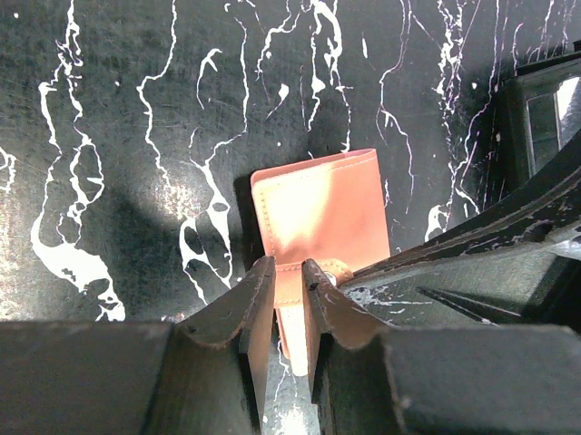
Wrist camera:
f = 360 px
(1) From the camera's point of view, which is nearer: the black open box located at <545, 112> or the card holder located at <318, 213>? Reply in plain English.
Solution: Of the card holder located at <318, 213> and the black open box located at <545, 112>, the one nearer the lens is the card holder.
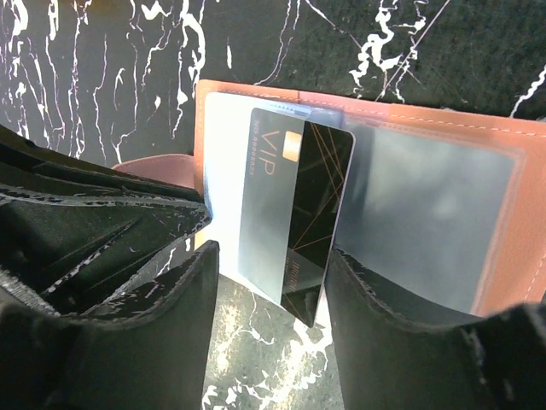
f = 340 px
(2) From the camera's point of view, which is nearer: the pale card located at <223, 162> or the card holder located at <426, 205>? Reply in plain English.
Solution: Of the card holder located at <426, 205> and the pale card located at <223, 162>, the one nearer the lens is the card holder.
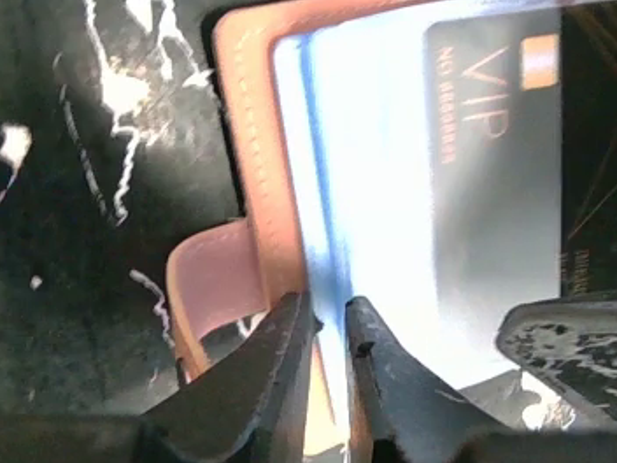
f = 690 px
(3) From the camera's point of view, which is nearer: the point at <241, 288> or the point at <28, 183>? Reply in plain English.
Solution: Of the point at <28, 183> and the point at <241, 288>, the one nearer the lens is the point at <28, 183>.
